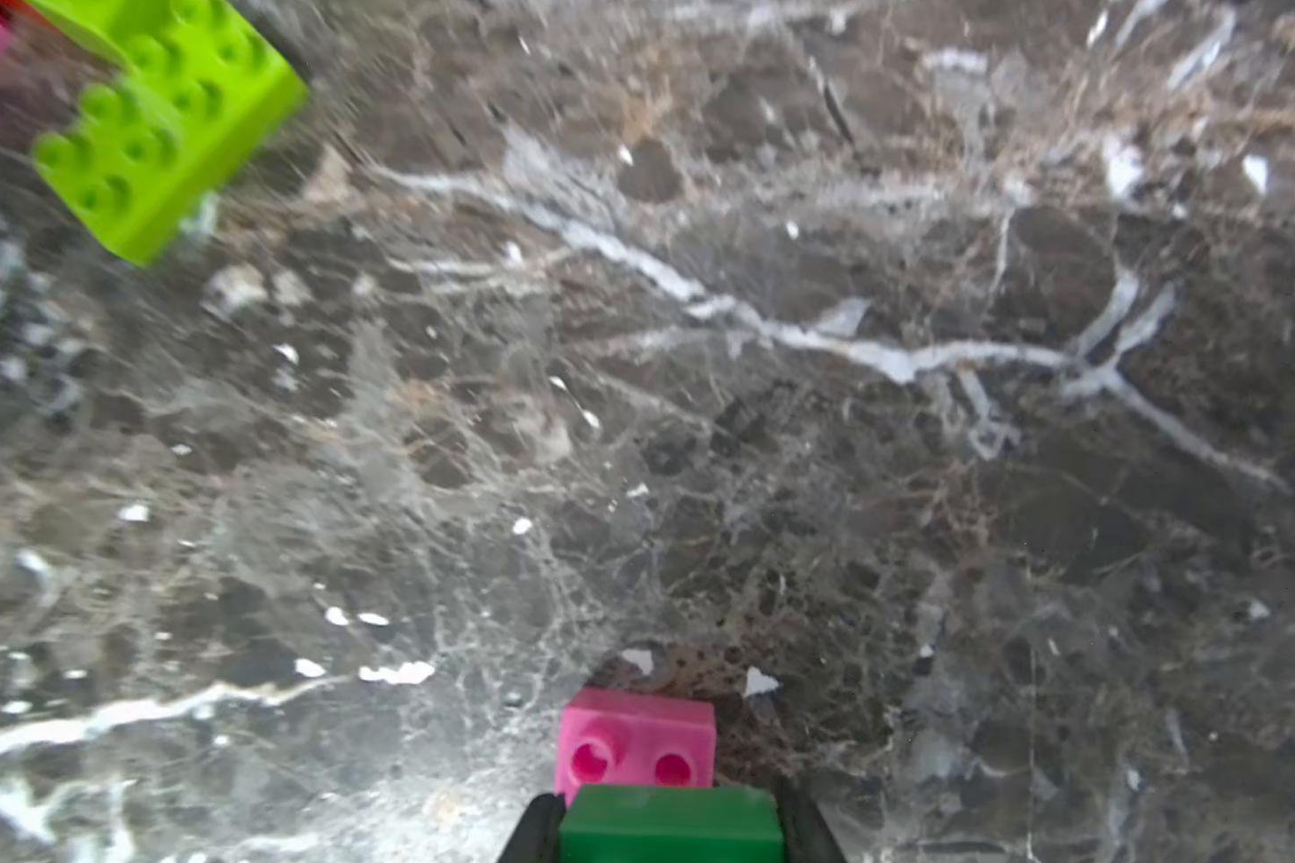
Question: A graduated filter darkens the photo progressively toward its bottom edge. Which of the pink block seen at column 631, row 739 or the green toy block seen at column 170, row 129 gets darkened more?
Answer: the pink block

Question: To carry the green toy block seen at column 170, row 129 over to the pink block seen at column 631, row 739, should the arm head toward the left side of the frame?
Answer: no

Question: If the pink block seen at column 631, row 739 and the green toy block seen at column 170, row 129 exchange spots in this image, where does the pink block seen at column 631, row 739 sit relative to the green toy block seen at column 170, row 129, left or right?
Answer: left

